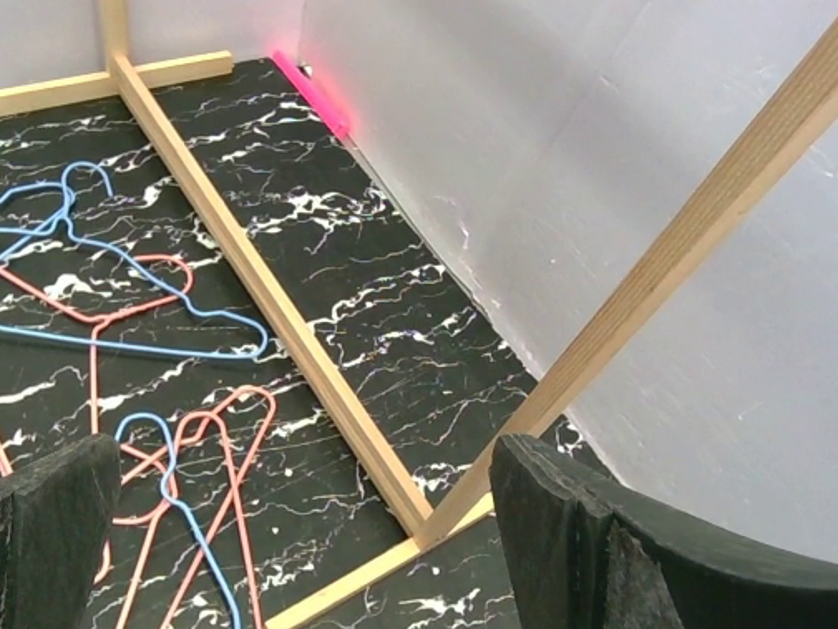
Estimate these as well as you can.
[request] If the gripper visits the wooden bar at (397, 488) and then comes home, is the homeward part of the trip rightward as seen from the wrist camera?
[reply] No.
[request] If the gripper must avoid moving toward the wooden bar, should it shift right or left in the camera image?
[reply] Left.
